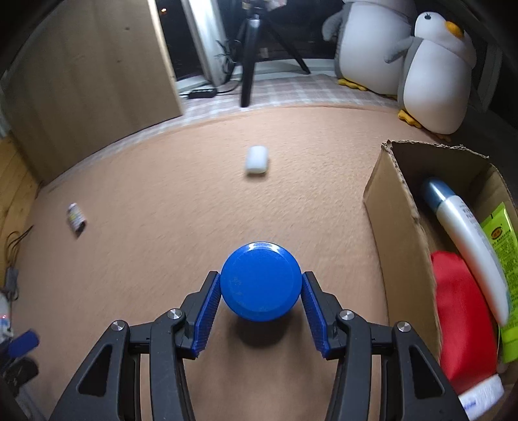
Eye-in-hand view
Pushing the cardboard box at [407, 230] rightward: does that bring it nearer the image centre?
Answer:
no
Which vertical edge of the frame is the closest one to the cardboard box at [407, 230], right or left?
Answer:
right
